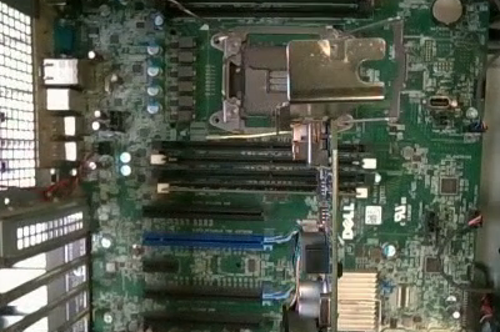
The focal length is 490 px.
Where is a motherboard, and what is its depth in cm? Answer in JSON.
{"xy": [229, 139], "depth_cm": 35.4}
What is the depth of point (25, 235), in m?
0.28
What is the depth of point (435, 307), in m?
0.36
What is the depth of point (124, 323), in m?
0.38
